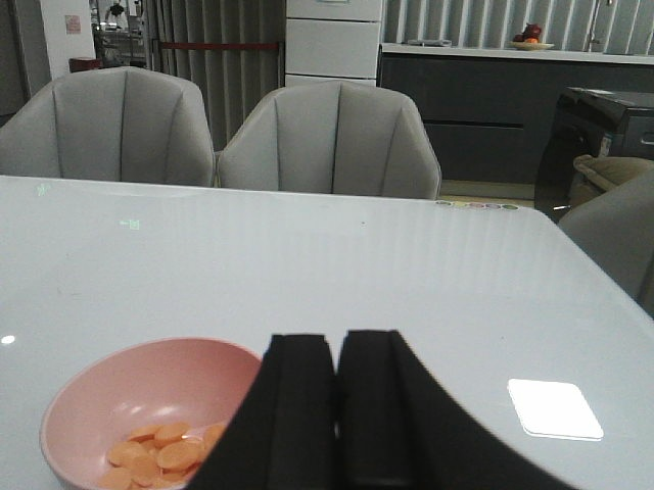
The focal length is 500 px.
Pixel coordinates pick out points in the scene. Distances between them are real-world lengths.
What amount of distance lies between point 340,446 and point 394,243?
2.067ft

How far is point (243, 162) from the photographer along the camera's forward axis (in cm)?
112.0

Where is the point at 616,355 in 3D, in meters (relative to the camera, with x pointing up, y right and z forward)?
(-0.115, 0.275, 0.477)

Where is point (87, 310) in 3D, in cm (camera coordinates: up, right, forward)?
(-7.8, -23.6, 50.6)

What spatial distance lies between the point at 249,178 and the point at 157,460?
2.821 ft

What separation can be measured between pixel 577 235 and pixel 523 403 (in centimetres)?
50.7

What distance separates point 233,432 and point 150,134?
47.23 inches

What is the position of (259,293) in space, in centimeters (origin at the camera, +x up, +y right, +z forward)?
(-6.7, -7.2, 55.6)

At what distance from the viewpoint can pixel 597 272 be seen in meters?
0.652

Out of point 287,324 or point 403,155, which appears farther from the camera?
point 403,155

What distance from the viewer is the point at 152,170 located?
119.3cm

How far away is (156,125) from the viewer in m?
1.177

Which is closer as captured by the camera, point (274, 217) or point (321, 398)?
point (321, 398)

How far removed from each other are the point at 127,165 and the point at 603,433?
1.125 m

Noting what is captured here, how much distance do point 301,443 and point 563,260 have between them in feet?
2.238

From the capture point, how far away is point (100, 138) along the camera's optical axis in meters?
1.202

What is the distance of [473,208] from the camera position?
856mm

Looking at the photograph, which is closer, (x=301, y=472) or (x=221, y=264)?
(x=301, y=472)

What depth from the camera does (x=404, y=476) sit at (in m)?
0.078

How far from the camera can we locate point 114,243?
66.4 cm

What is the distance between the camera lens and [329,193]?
1.206 meters

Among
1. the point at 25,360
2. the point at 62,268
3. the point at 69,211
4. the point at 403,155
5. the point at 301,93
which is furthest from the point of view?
the point at 301,93

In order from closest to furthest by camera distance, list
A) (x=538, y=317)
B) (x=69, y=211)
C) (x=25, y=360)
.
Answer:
(x=25, y=360)
(x=538, y=317)
(x=69, y=211)
